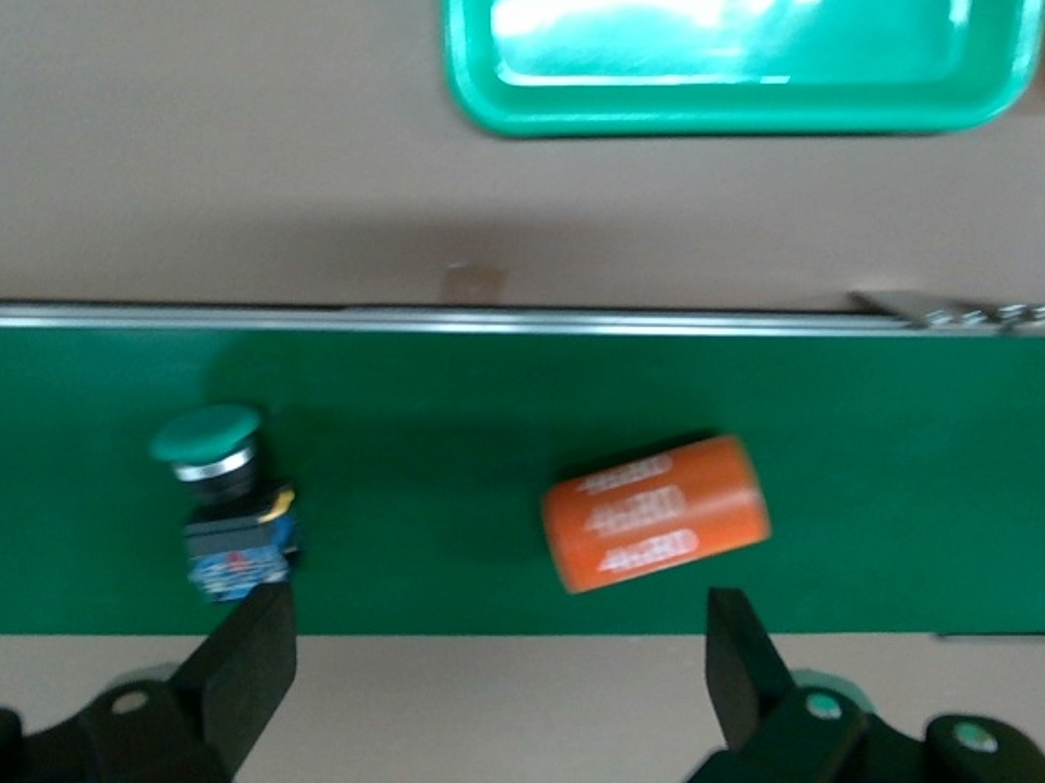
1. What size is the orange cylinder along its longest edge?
About 8.7 centimeters
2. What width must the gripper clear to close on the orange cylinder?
About 4.5 centimeters
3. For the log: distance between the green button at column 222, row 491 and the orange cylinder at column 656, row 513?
About 17.6 centimeters
